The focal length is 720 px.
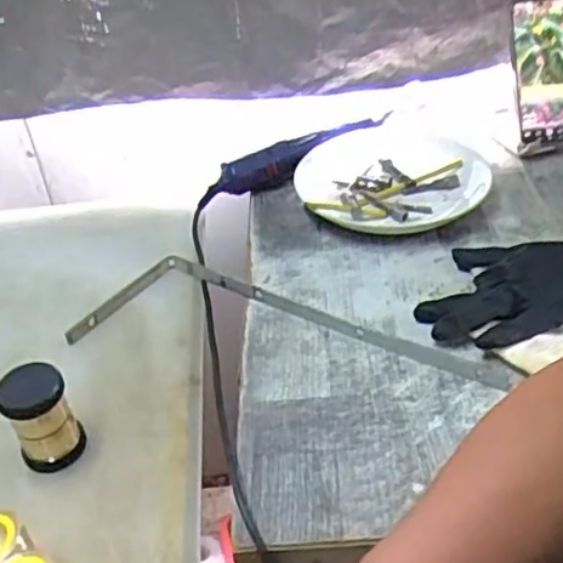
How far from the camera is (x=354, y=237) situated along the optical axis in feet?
2.34

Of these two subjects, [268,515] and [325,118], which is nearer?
[268,515]

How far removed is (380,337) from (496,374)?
0.311 feet

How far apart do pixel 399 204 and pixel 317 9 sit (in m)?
0.21

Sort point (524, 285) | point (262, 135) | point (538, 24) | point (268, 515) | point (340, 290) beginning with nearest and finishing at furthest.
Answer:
point (268, 515) < point (524, 285) < point (340, 290) < point (538, 24) < point (262, 135)

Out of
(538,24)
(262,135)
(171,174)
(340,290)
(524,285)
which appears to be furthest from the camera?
(171,174)

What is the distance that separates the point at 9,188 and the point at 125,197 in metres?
0.15

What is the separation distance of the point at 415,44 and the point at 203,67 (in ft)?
0.73

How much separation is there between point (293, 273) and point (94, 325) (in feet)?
0.60

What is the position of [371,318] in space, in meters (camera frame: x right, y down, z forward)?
(0.077, 0.032, 0.617)

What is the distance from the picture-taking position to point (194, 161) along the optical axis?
3.056 feet

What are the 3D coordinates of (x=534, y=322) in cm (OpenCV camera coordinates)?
(20.0, 3.2, 56.5)

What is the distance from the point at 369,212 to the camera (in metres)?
0.71

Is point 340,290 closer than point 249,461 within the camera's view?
No

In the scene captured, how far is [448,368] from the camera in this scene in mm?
564

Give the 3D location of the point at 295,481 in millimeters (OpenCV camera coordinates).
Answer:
(10, 138, 504)

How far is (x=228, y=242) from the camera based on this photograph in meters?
0.77

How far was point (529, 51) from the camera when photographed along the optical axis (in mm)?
743

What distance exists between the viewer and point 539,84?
752 mm

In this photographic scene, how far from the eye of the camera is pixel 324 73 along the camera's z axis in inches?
29.99

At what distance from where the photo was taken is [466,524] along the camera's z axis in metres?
0.38

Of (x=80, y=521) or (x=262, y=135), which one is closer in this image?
(x=80, y=521)

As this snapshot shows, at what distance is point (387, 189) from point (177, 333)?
0.27 m
